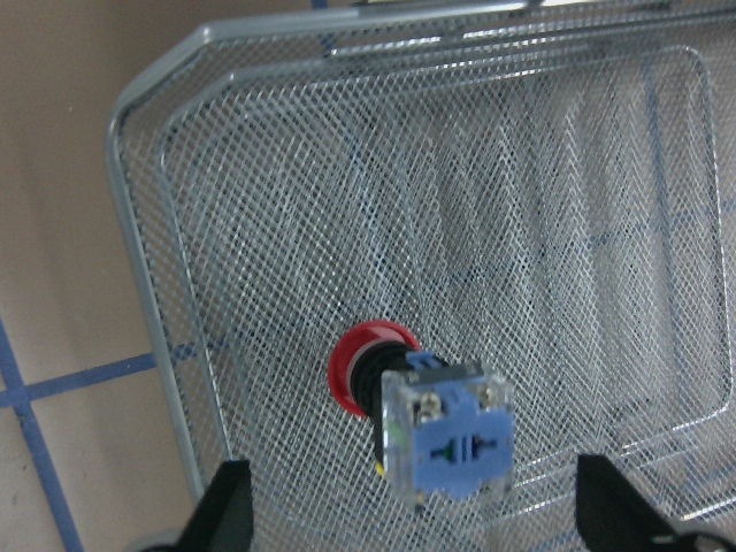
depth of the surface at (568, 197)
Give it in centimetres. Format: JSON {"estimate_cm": 33.3}
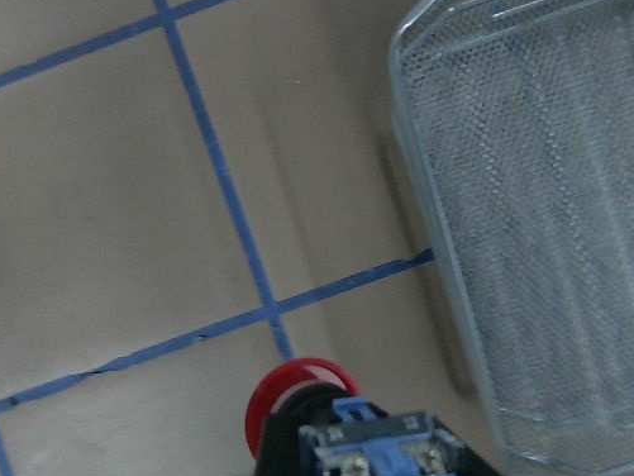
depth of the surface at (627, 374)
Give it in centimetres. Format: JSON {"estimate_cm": 43.4}
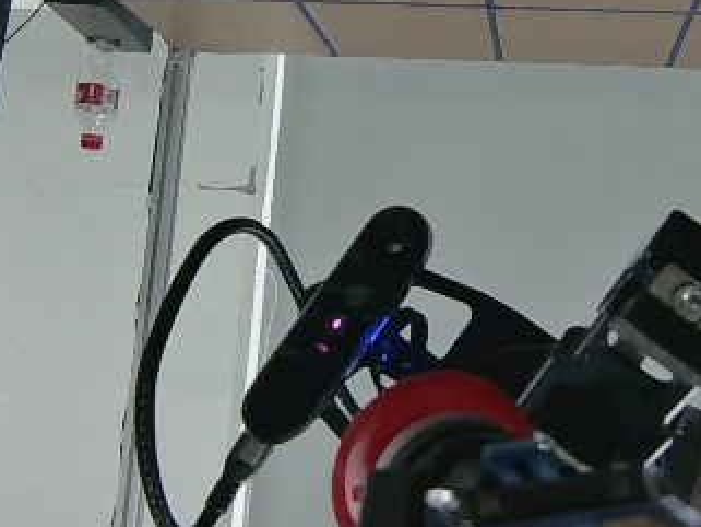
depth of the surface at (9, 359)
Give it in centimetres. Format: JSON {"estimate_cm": 273.0}
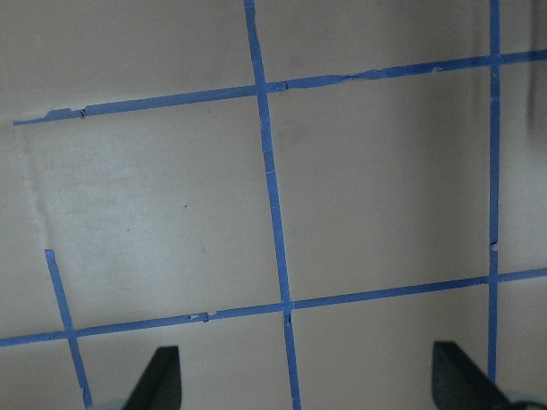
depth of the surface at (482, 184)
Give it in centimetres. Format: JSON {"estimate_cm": 44.8}
